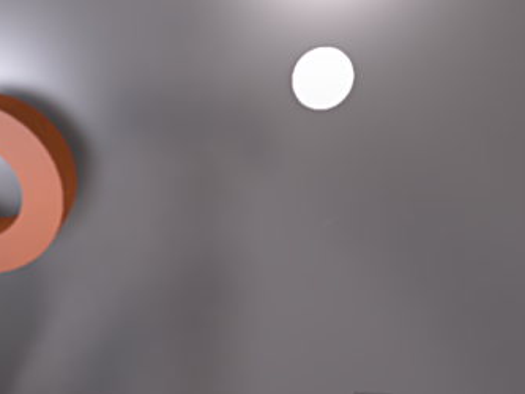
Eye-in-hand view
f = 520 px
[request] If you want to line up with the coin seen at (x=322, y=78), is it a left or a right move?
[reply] It's right for the coin seen at (x=322, y=78).
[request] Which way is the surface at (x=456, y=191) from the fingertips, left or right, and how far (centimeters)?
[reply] Should be 10.2 centimeters right.
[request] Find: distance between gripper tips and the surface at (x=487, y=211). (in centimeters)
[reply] It measures 14.7 centimeters.
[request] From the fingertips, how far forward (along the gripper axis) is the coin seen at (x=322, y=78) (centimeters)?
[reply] Estimated 8.9 centimeters.
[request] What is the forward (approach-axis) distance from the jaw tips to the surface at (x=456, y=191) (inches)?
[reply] Approximately 3.6 inches.
